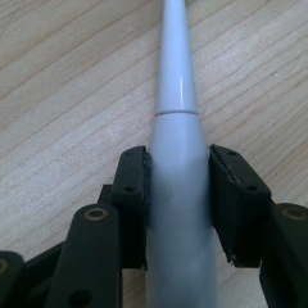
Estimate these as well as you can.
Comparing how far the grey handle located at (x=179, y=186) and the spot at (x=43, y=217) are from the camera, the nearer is the grey handle located at (x=179, y=186).
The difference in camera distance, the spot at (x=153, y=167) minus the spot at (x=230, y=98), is -2.7 centimeters.
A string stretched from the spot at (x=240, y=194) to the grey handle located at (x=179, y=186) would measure 2.0 centimeters.
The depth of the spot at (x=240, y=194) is 7.0 centimeters.
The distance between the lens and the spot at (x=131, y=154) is 8.9 centimeters.
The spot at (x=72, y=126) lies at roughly 11.2 centimeters from the camera.
